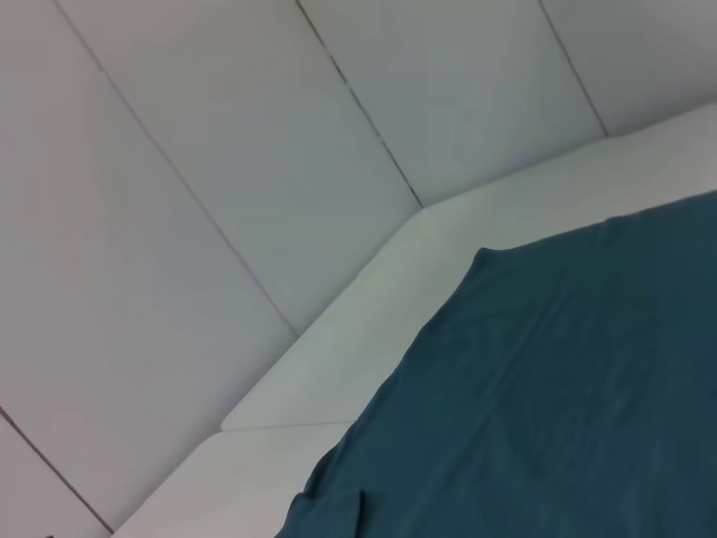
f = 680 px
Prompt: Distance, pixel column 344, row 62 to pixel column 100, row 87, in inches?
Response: 18.1 in.

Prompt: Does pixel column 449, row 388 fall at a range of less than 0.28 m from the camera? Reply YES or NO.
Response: NO.

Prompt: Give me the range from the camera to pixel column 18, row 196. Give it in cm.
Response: 86.2 cm.

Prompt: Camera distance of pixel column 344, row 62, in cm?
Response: 124.9 cm.

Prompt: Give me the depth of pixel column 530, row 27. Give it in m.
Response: 1.018 m.

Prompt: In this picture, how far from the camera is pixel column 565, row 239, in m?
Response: 0.792 m.

